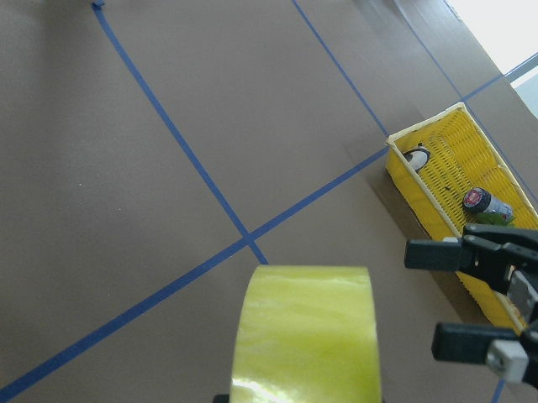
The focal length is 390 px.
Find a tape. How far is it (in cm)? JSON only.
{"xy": [307, 340], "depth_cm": 13.8}
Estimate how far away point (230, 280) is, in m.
0.43
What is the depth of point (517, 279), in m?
0.23
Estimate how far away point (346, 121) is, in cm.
67.2
